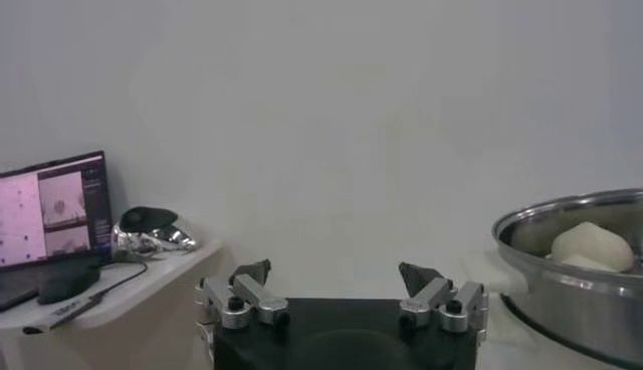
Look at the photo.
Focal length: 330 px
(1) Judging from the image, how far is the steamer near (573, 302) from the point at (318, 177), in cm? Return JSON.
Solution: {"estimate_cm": 52.5}
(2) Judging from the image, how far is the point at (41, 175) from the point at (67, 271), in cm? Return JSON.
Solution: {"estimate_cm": 38.9}
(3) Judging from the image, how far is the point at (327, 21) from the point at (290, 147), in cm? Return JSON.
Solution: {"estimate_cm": 27.6}
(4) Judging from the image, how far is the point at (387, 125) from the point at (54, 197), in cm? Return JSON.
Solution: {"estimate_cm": 83.8}
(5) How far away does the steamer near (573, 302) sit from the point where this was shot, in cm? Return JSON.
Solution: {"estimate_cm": 25.8}
